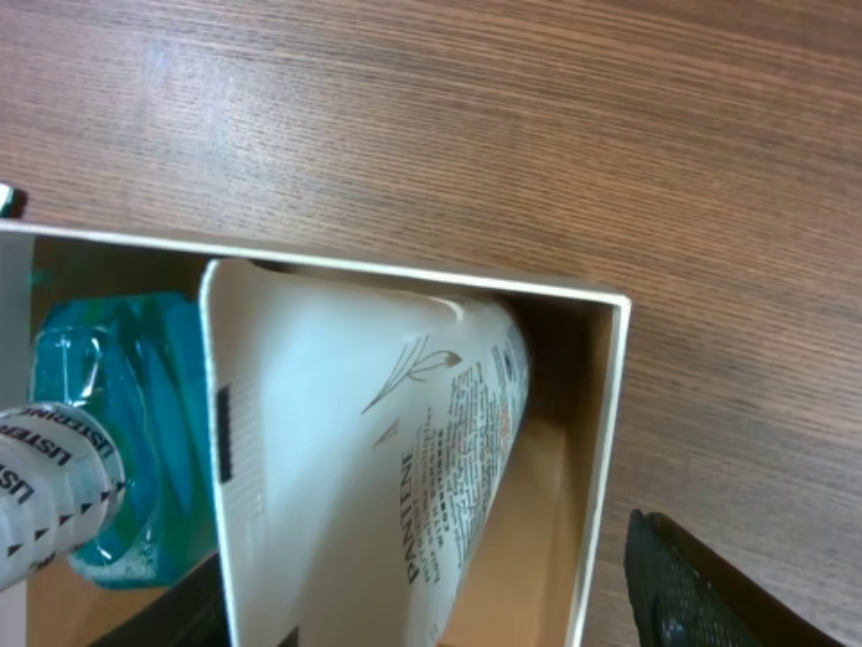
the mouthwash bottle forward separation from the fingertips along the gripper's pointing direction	20 mm.
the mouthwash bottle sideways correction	Left by 81 mm.
